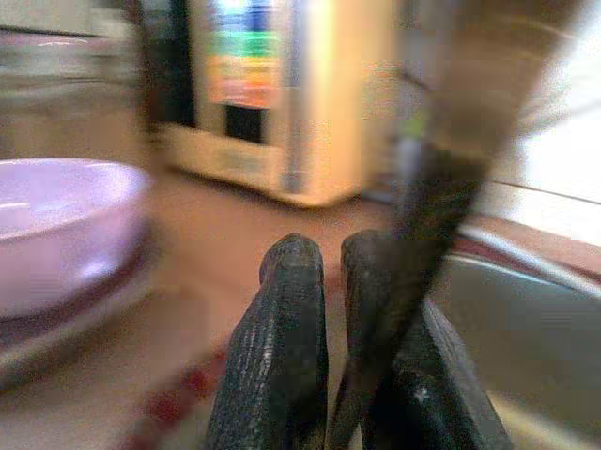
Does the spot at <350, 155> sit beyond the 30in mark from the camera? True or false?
False.
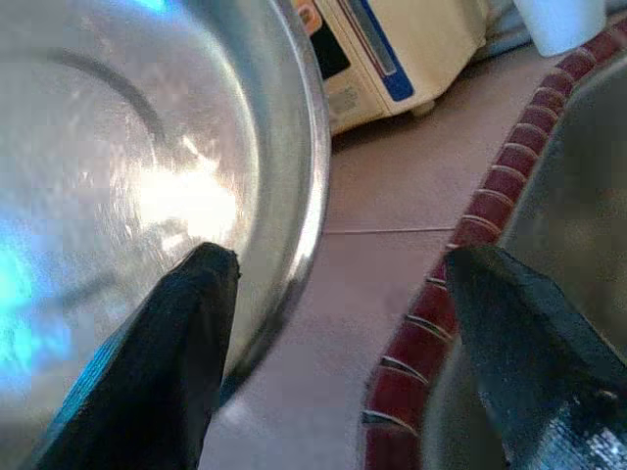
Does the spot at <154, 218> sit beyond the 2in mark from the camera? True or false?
True.
